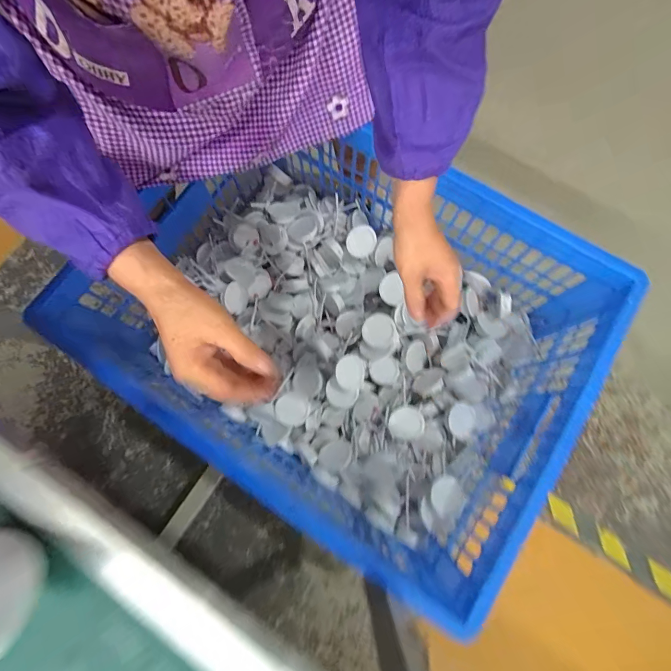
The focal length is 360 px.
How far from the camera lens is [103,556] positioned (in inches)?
7.91

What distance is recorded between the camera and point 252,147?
66.5cm

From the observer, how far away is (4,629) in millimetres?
168

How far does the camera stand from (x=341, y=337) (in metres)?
0.868

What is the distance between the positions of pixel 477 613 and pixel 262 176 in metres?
0.968

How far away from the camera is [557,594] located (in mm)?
861

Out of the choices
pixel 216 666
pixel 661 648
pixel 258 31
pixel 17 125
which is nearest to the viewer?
pixel 216 666

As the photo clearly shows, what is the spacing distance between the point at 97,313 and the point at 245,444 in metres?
0.382

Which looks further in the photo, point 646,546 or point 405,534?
point 646,546

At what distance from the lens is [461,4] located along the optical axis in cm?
27.4

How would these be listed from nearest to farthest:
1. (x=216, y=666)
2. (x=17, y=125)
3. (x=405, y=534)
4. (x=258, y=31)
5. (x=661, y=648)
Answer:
(x=216, y=666) → (x=17, y=125) → (x=258, y=31) → (x=405, y=534) → (x=661, y=648)

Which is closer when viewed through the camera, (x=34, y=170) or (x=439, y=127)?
(x=34, y=170)

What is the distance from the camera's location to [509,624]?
0.889m

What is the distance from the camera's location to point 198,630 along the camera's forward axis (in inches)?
7.60

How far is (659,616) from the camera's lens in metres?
0.828

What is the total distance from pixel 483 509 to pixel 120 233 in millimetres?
646

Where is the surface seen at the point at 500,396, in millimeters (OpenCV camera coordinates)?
(347, 128, 762)

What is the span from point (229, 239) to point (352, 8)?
0.484 metres

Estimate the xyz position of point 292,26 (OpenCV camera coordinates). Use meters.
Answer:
(-0.053, -0.381, 0.446)

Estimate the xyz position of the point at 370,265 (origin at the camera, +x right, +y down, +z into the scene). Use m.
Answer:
(0.083, -0.165, 0.858)

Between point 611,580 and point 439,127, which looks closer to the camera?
point 439,127

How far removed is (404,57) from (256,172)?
0.695 metres

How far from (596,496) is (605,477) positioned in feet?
0.169
